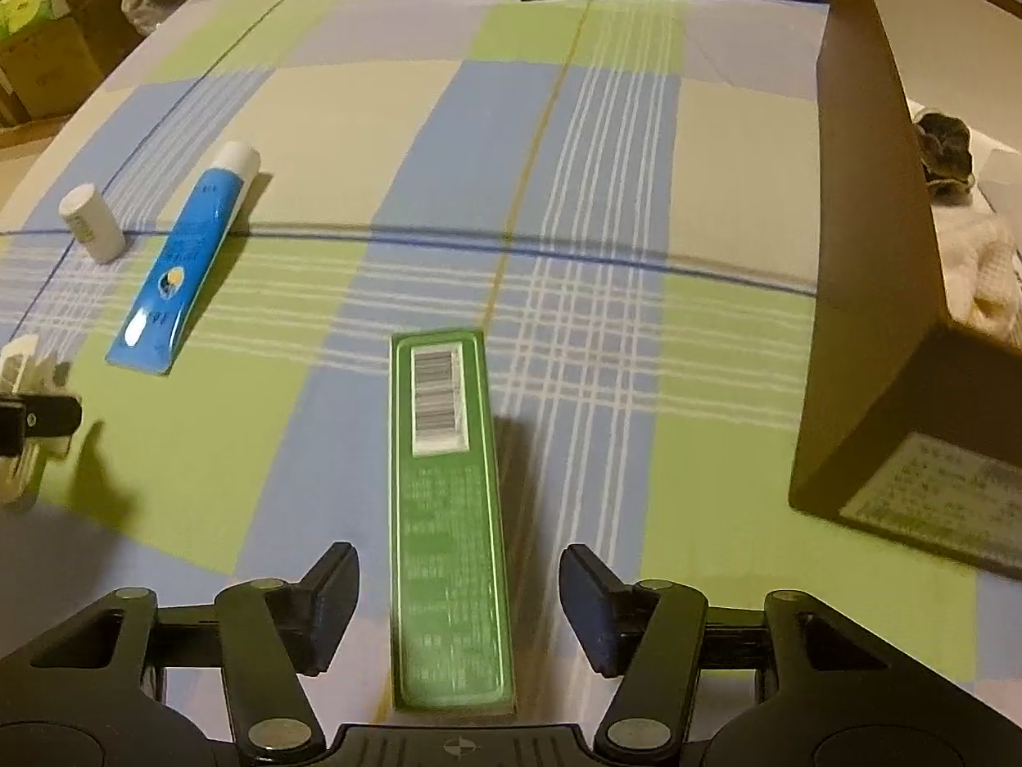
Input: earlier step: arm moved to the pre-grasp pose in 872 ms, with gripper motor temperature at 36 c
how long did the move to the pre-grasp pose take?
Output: the move to the pre-grasp pose took 872 ms.
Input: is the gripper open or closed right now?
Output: it's open
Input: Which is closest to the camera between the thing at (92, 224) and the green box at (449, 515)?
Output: The green box
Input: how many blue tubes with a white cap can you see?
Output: there is one blue tube with a white cap.
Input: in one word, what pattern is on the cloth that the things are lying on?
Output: plaid
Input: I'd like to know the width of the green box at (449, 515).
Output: 2.8 centimeters
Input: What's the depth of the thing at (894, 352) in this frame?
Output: 12.9 centimeters
